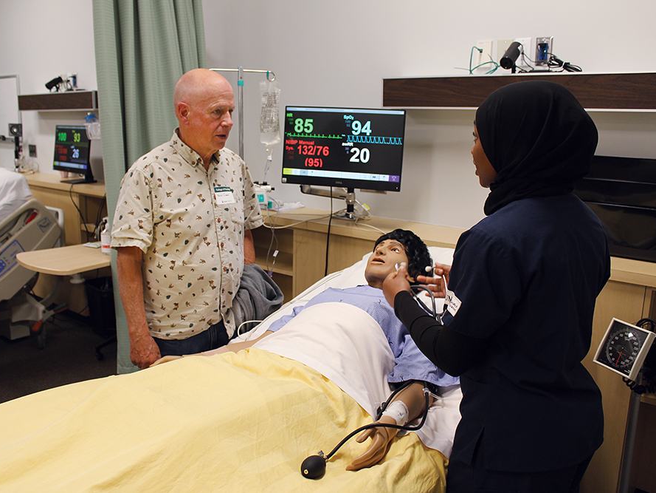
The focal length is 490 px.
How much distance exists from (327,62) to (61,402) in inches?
95.4

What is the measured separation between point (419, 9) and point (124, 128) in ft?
5.46

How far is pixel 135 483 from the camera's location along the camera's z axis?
98 cm

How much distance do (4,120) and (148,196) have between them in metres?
4.59

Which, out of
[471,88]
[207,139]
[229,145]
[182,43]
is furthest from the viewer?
[229,145]

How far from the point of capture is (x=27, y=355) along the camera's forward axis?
128 inches

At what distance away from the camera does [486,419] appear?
105 centimetres

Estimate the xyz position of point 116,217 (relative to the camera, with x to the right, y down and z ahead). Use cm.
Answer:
(-75, -10, 171)

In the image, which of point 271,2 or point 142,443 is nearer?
point 142,443

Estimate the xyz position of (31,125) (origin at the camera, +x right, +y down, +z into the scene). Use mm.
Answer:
(-3000, -1224, 4900)

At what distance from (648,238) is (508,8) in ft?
4.07

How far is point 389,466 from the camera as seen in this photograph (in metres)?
1.20

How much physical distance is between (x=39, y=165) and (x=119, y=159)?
313 centimetres

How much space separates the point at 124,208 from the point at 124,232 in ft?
0.28

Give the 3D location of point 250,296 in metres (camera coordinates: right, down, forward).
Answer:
(-0.34, 0.21, 2.11)

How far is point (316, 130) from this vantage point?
265 cm

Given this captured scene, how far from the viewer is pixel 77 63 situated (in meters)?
4.46

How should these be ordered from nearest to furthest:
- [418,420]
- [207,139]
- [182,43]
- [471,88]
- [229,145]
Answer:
[418,420] < [207,139] < [471,88] < [182,43] < [229,145]

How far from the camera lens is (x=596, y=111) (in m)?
2.14

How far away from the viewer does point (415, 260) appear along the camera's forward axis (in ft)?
5.96

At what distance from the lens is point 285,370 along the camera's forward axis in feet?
4.57

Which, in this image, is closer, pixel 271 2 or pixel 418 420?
pixel 418 420

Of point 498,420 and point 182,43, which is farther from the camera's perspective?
point 182,43
